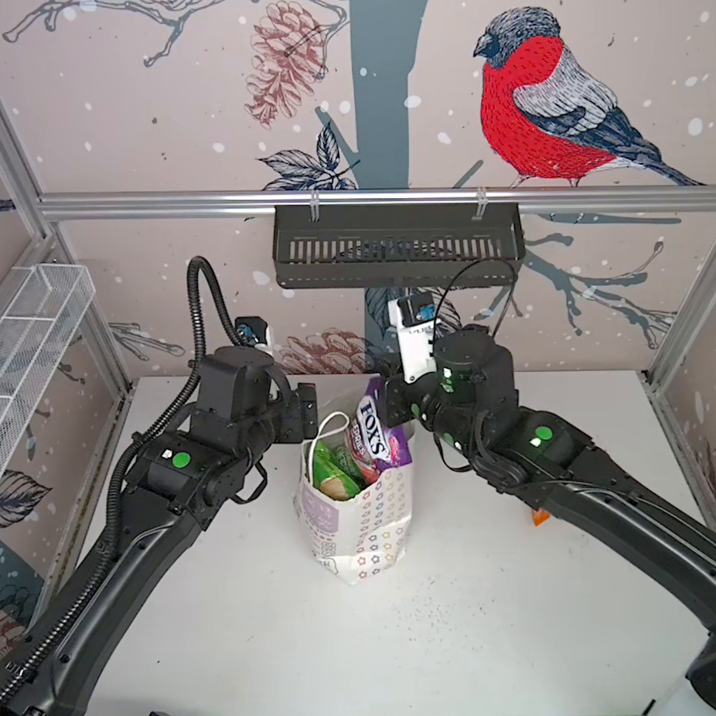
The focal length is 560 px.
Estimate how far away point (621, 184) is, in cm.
94.7
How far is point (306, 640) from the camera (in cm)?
88.3
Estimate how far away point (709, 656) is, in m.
0.481
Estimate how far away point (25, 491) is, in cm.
93.9
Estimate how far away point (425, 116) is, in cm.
87.6
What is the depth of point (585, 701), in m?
0.826
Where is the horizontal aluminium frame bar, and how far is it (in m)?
(281, 202), 0.952 m
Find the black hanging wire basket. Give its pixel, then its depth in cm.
(313, 250), 95.0 cm
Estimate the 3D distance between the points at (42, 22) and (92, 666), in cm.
83.7
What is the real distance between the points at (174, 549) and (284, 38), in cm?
73.3
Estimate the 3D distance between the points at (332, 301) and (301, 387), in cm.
50.8
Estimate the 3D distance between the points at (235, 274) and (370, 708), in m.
0.791
